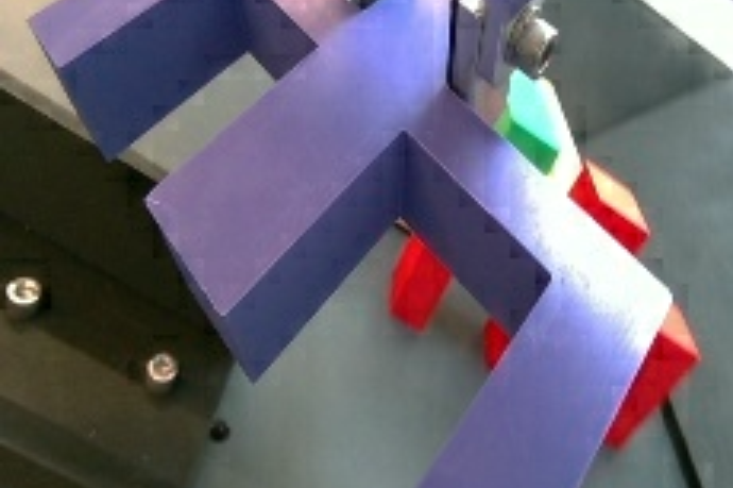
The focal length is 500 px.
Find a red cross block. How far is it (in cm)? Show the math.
Location: (422, 279)
Opposite edges: (393, 272), (442, 296)
Span in the image = √((442 - 393)² + (296 - 272)²) = 55 px
Physical span ≈ 3.0 cm
Distance from the camera = focal length · physical span / span in the image = 500 · 3.0 / 55 = 27.3 cm
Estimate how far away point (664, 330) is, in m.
0.264
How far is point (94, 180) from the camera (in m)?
0.179
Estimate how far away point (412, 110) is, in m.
0.123
